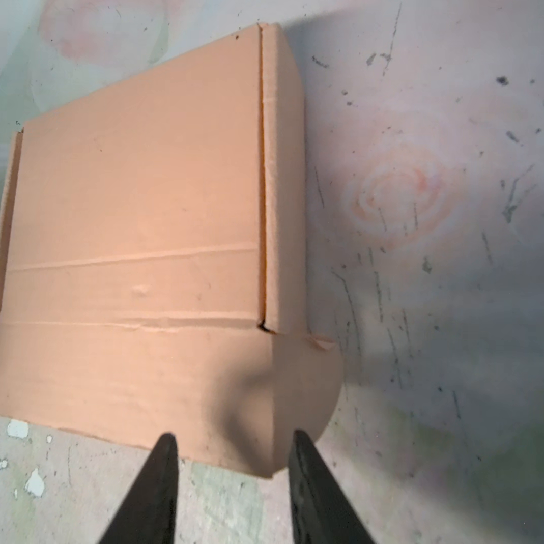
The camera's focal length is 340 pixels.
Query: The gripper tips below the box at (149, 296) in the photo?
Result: Yes.
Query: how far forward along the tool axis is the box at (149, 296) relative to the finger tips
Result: 45 mm.
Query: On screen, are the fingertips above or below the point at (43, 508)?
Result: Above.
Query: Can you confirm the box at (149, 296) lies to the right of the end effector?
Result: No.
